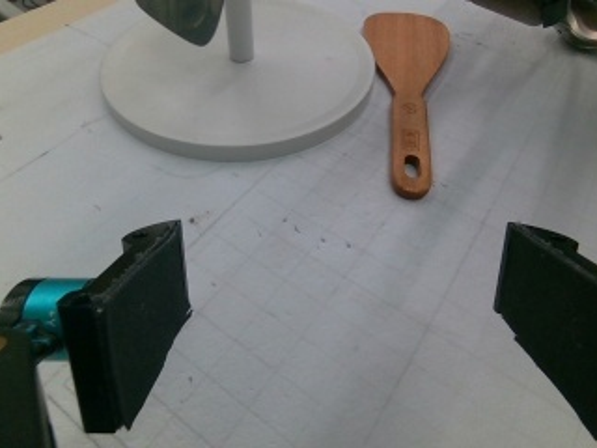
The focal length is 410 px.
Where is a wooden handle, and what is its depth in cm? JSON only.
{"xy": [411, 154], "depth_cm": 25.8}
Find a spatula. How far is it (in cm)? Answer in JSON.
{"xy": [407, 38], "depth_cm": 34.6}
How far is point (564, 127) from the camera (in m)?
0.293
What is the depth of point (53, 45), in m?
0.335
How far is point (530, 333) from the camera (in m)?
0.090
